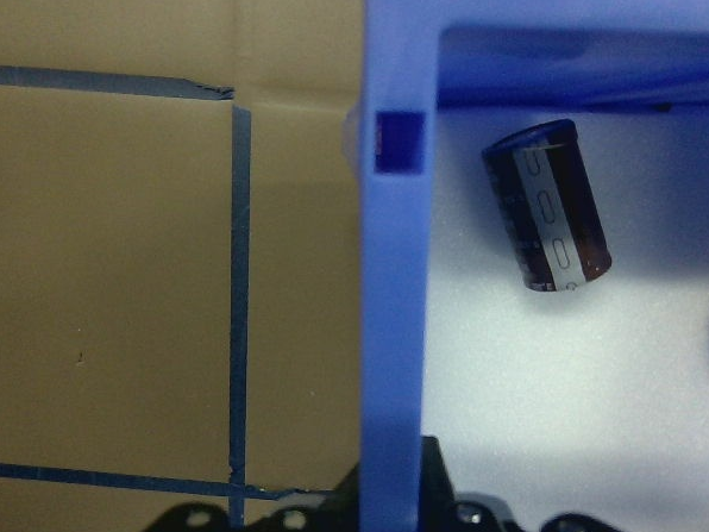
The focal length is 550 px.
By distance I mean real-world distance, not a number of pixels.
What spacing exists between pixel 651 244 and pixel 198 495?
297 millimetres

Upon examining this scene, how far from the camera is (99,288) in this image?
32.2 centimetres

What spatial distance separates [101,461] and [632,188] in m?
0.337

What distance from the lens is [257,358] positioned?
327mm

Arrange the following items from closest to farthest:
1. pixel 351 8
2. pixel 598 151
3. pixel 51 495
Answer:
pixel 598 151
pixel 351 8
pixel 51 495

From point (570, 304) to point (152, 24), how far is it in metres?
0.252

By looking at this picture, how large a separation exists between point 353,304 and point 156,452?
0.157m

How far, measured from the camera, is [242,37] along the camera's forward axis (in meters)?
0.291

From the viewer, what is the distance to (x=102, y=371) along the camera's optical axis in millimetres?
333

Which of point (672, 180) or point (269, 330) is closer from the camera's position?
point (672, 180)

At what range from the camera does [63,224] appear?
0.315m

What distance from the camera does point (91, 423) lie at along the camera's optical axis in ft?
1.115

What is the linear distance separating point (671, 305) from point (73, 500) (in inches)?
14.35

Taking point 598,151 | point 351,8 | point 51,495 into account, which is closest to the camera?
point 598,151

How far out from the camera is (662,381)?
0.813 feet

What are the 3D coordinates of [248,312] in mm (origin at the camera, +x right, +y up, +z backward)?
(-62, -27, -322)

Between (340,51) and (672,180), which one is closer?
(672,180)

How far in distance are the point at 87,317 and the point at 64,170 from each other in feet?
0.280

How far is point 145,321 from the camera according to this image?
0.325 metres

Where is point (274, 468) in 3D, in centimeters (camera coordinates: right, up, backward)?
(-5.0, -12.6, -34.2)

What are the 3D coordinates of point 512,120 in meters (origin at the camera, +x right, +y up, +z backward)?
(0.064, 0.059, -0.225)

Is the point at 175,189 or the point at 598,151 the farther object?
the point at 175,189

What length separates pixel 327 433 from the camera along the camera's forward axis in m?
0.336
